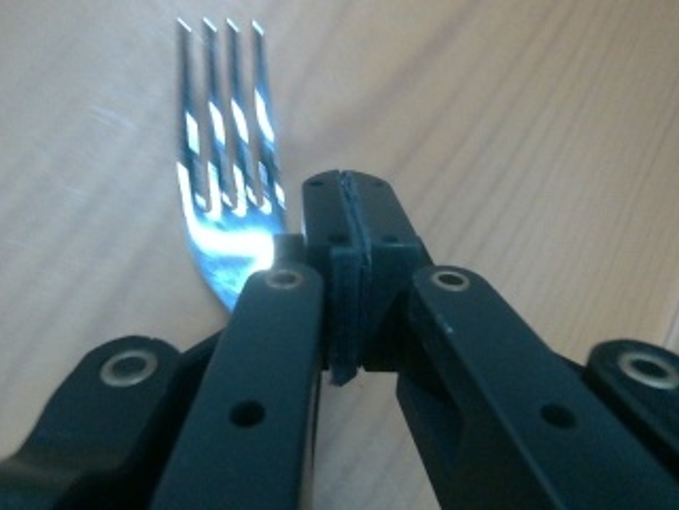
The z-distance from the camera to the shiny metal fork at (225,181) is 11.4 centimeters.
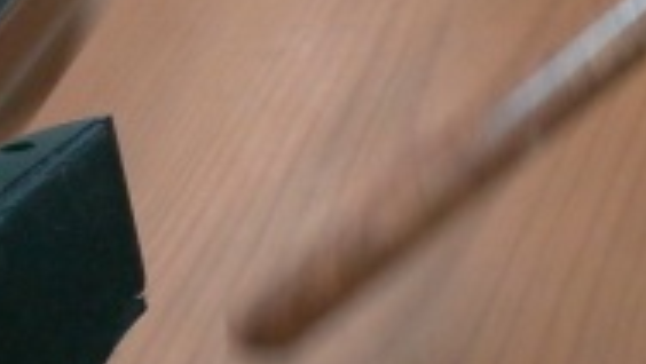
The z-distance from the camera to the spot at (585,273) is 19.3 centimeters.
